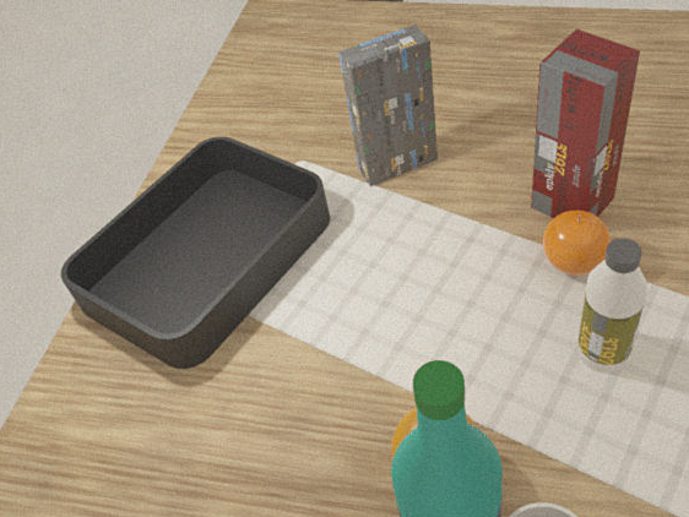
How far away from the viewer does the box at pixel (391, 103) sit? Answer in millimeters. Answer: about 896 mm
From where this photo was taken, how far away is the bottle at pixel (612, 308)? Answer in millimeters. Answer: about 680 mm
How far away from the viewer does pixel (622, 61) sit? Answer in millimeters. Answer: about 741 mm
